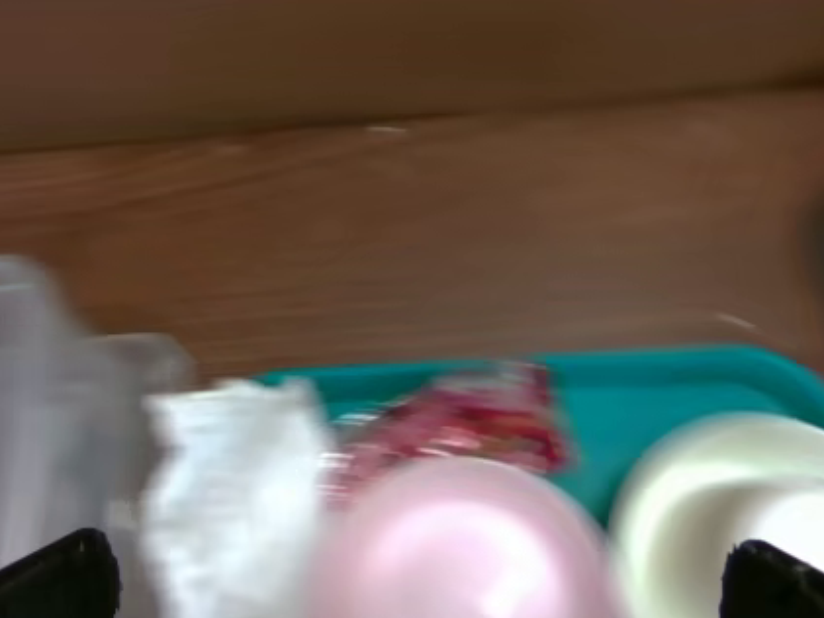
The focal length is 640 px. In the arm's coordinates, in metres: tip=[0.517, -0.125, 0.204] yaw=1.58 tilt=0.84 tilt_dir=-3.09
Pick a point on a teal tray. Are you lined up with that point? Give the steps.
Teal tray: at (631, 392)
Where the gripper would land if it went straight down: (441, 588)
Error right in the image ≈ 0.091 m
Error up in the image ≈ 0.089 m
Image right, in the arm's axes = (cos(yaw), sin(yaw)) = (cos(1.58), sin(1.58)) = (-0.009, 1.000)
Image up, in the arm's axes = (-sin(yaw), cos(yaw)) = (-1.000, -0.009)
Move = error right * image right + error up * image up = 0.091 * (-0.009, 1.000) + 0.089 * (-1.000, -0.009) = (-0.090, 0.090) m
Goal = tip + move = (0.517, -0.125) + (-0.090, 0.090) = (0.427, -0.035) m
Distance to move = sqrt((-0.090)^2 + 0.090^2) = 0.127 m
Lined up (within 0.02 m)? 0.127 >= 0.02, so no
